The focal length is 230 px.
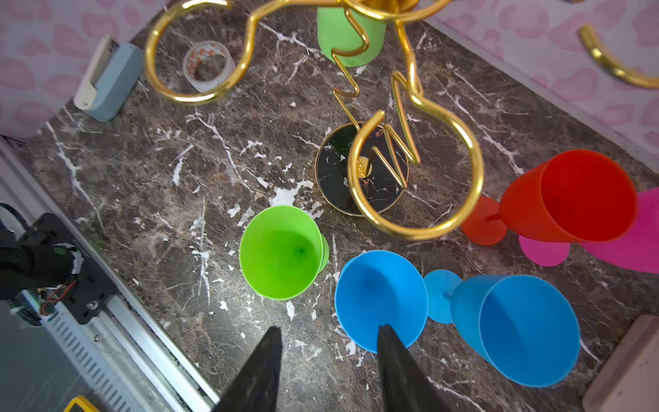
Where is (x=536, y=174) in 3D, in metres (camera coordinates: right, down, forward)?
(0.207, -0.031, 0.227)

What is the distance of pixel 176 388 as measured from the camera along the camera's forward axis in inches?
14.04

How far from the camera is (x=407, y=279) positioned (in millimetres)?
240

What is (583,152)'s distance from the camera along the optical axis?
0.223 meters

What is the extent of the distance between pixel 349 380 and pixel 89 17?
0.807 meters

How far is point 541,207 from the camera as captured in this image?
0.218 m

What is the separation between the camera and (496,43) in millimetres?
432

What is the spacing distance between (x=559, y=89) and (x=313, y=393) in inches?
25.36

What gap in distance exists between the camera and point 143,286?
1.278ft

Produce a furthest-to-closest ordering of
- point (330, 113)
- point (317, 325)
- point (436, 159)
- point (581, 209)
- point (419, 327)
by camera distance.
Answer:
1. point (330, 113)
2. point (436, 159)
3. point (317, 325)
4. point (581, 209)
5. point (419, 327)

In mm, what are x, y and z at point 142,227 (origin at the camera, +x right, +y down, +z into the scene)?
(-328, 32, 408)

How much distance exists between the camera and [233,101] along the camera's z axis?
0.443m

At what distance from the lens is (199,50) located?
0.450 meters

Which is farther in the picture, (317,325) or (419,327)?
(317,325)

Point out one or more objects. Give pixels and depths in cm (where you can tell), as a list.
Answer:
- tabletop (178, 232): 40.2 cm
- wine glass rack (331, 179)

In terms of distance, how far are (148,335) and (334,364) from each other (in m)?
0.304

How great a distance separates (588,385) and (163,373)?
24.86 inches

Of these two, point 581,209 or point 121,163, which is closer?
point 581,209
